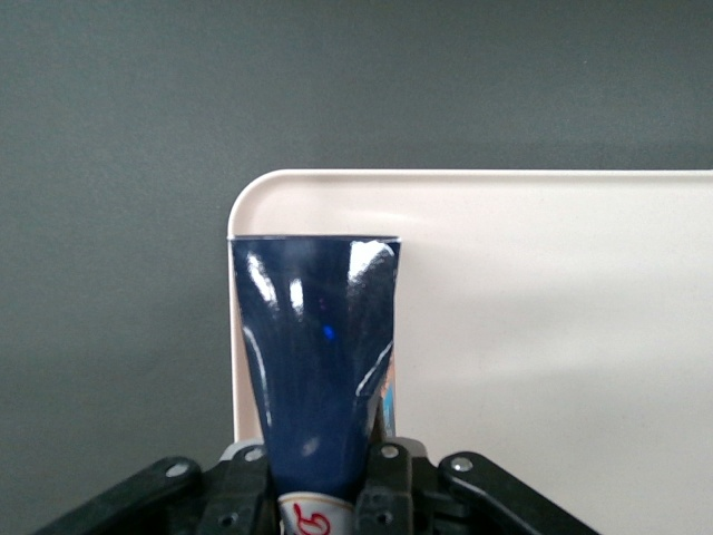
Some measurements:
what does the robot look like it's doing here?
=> It looks like the gripper is picking up a tube from the tray or placing it there.
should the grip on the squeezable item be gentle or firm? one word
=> Gentle
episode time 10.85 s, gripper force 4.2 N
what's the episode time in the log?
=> The episode time is 10.85 s.
Along the viewing direction, how far away is pixel (104, 472) in cm? Number only.
=> 24.5
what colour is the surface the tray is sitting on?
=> The surface is dark grey with a slight green tint.
Farther one, the tray at (557, 333) or the blue tube at (319, 357)?
=> tray
